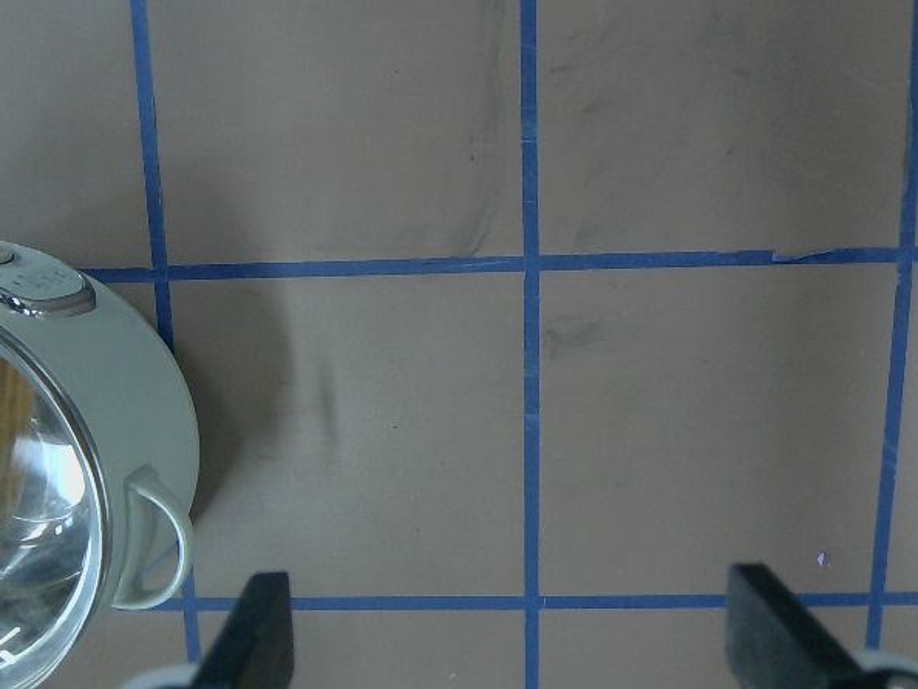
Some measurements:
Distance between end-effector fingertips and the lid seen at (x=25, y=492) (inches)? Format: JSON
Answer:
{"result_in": 15.9}
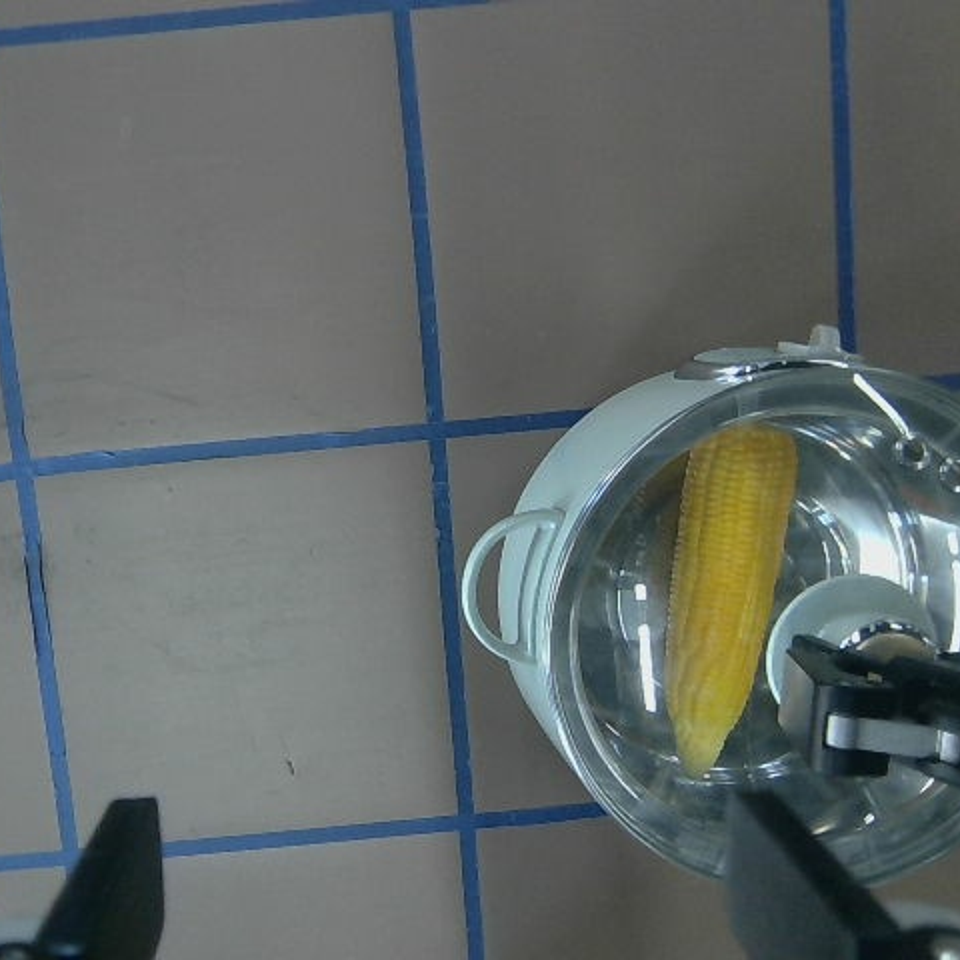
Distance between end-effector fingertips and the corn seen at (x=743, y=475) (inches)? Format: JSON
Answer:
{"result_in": 13.3}
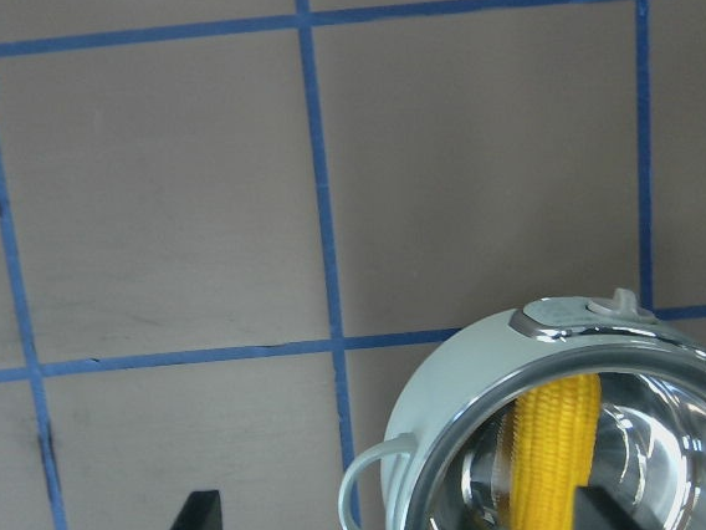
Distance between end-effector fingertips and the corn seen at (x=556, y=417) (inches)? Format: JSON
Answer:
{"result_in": 9.0}
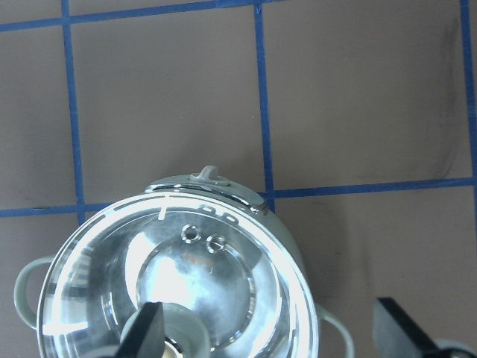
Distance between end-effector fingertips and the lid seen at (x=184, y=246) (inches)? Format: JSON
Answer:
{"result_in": 9.2}
